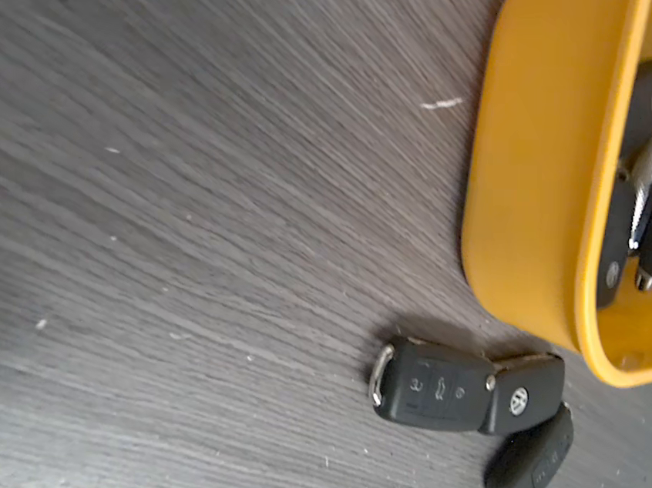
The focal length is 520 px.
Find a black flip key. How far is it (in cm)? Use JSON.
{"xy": [529, 378], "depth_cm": 24.7}
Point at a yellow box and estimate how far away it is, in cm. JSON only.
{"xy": [559, 73], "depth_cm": 17.7}
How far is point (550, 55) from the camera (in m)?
0.181
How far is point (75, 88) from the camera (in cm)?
13.1
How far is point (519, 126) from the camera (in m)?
0.191
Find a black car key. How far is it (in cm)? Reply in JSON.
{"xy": [431, 381], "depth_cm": 20.9}
